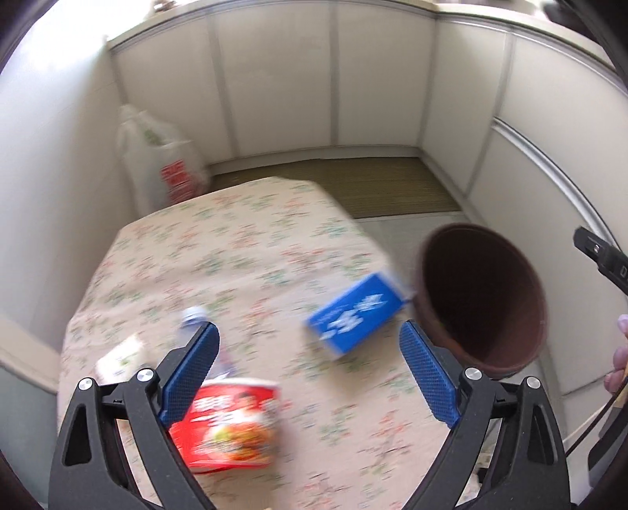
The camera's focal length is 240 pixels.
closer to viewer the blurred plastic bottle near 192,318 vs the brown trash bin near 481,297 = blurred plastic bottle
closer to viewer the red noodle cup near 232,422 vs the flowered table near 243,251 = red noodle cup
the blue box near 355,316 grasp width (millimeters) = 56
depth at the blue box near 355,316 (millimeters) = 258
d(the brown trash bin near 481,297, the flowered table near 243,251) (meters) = 0.48
